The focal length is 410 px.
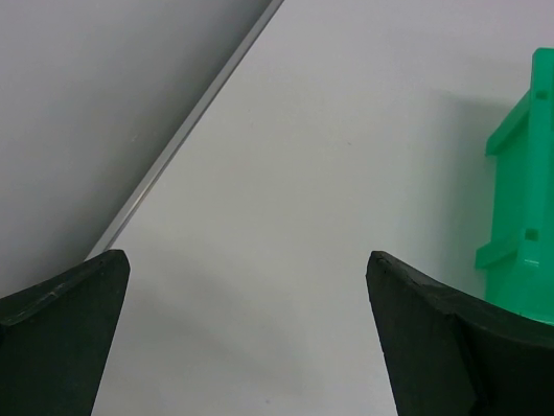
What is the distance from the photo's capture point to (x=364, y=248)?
30.4 cm

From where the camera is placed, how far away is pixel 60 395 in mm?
98

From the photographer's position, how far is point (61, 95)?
0.34 metres

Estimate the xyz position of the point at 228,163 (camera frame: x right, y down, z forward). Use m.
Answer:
(-0.040, -0.037, 0.338)

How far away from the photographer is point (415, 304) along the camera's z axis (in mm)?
104

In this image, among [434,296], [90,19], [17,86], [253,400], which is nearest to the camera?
[434,296]

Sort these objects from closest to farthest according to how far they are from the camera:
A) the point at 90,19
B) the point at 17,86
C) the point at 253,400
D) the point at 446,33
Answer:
the point at 253,400 → the point at 17,86 → the point at 90,19 → the point at 446,33

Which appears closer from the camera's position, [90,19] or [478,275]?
[478,275]

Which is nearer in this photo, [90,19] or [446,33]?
[90,19]

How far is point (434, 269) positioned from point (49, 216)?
35.0cm

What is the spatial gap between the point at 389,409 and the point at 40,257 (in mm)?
354

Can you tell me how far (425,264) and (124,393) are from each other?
0.768 ft

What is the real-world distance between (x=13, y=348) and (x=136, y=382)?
9.16 inches

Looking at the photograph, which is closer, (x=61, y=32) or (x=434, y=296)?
(x=434, y=296)

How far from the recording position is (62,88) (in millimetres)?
333

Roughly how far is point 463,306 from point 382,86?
290 millimetres

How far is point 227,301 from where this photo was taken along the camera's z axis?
30.0 centimetres

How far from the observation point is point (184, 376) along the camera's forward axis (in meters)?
0.28

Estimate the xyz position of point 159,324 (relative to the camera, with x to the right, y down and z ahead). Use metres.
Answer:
(-0.087, 0.087, 0.299)

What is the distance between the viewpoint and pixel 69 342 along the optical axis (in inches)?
4.05

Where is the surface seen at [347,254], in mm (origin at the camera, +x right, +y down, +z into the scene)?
(52, 34, 303)

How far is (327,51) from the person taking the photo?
14.45 inches
